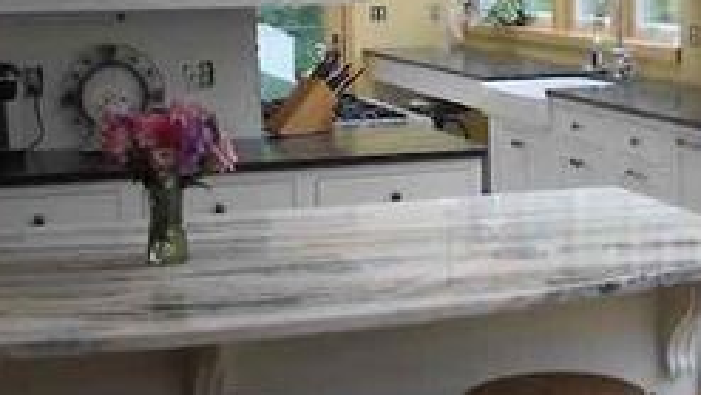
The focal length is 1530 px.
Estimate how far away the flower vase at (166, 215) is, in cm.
322.5
